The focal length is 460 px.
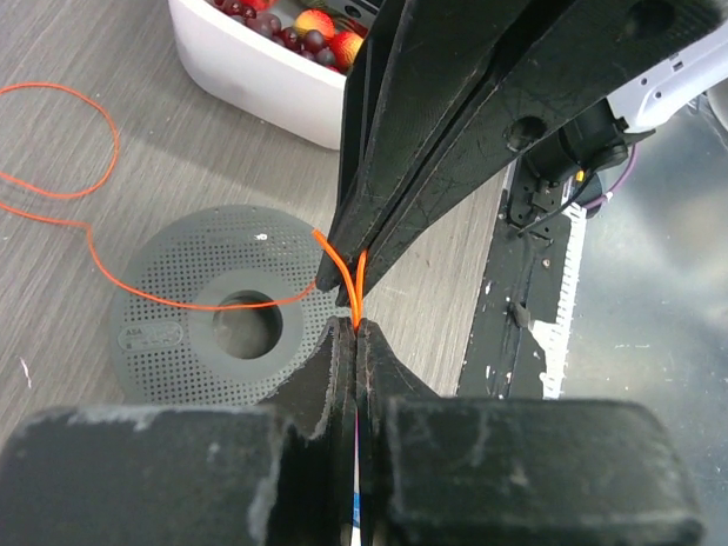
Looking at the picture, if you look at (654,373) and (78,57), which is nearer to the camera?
(78,57)

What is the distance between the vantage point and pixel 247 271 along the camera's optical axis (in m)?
0.375

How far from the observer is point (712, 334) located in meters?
0.639

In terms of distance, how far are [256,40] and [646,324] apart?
0.572m

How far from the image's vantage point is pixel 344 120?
160 millimetres

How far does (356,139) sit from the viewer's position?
0.508ft

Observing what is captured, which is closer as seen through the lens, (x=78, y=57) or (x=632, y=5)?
(x=632, y=5)

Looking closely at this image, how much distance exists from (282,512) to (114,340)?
1.118ft

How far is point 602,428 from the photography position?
0.033 metres

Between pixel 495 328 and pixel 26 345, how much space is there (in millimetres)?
447

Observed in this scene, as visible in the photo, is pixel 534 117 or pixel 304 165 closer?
pixel 534 117

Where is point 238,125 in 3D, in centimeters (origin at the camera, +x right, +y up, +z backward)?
(-12.9, 15.1, -47.1)

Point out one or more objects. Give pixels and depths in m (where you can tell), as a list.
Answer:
- disc [165,341]: 0.342 m
- thin orange cable [359,287]

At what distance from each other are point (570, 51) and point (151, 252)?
334 mm

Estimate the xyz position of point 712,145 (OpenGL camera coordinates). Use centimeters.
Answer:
(56.3, 20.7, -73.8)

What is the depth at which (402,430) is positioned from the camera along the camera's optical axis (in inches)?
1.40

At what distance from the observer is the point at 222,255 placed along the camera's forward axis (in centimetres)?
37.0

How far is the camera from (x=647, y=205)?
2.142ft
